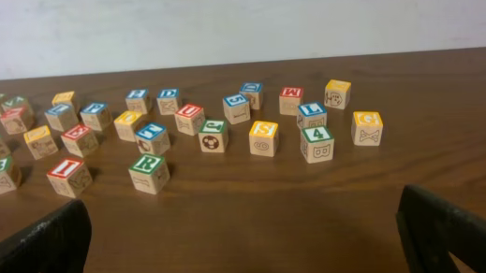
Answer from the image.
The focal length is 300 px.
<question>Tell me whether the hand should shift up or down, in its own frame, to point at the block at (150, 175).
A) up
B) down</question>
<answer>B</answer>
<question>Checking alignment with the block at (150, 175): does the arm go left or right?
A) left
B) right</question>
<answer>A</answer>
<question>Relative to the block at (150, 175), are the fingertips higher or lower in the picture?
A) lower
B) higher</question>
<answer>A</answer>
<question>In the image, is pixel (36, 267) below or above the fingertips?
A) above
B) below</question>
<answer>B</answer>
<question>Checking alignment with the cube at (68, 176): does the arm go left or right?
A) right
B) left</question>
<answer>B</answer>
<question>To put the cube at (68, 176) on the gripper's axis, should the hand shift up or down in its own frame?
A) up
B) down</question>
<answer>B</answer>
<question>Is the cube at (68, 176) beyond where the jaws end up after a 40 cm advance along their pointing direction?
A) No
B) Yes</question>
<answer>A</answer>
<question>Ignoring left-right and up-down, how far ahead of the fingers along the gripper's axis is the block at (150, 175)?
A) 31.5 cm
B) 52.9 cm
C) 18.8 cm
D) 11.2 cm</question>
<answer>C</answer>
